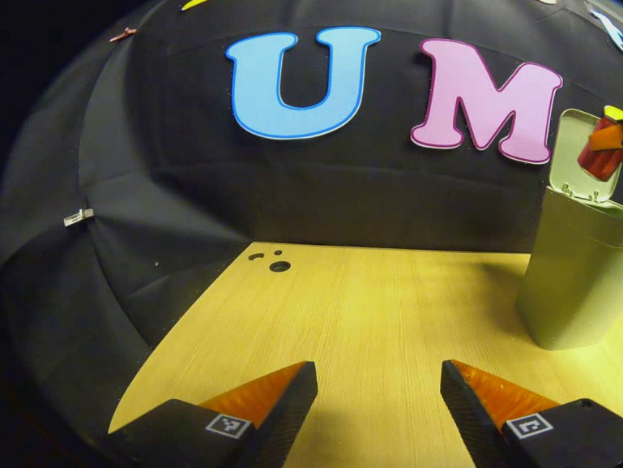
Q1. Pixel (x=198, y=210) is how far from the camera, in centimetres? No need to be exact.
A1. 68 cm.

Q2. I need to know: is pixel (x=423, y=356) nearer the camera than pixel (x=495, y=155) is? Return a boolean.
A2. True

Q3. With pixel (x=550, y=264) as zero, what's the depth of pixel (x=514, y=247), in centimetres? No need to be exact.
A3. 26 cm.

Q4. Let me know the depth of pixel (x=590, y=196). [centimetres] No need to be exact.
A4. 27 cm.

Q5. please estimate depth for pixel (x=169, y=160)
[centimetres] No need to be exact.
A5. 60 cm.

